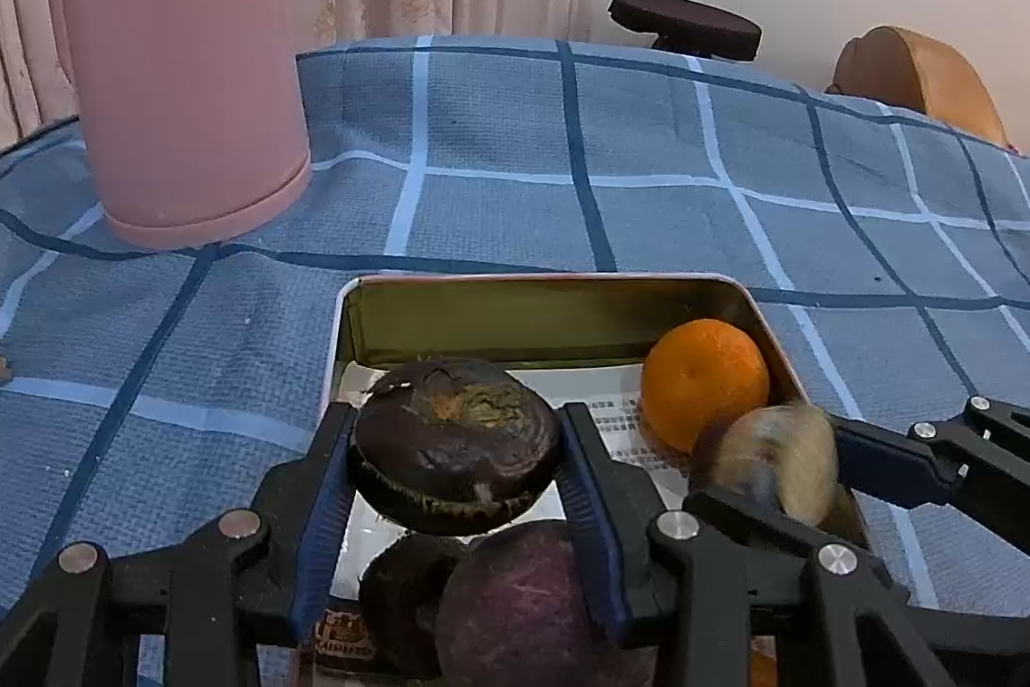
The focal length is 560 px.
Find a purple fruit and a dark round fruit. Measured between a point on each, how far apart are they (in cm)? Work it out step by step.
Purple fruit: pixel (529, 625), depth ≈ 8.4 cm
Dark round fruit: pixel (454, 455), depth ≈ 9.8 cm
Difference across the image ≈ 3.2 cm
Depth difference = 9.8 - 8.4 = 1.4 cm
Straight-line distance = sqrt(difference across the image^2 + depth difference^2) = sqrt(3.2^2 + 1.4^2) = 3.5 cm
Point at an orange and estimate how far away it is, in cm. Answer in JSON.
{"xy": [706, 382], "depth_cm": 16.6}
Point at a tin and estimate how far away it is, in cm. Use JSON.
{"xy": [538, 299], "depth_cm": 20.0}
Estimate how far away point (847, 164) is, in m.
0.36
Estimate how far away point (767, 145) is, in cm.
36.1
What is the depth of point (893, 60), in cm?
112.9
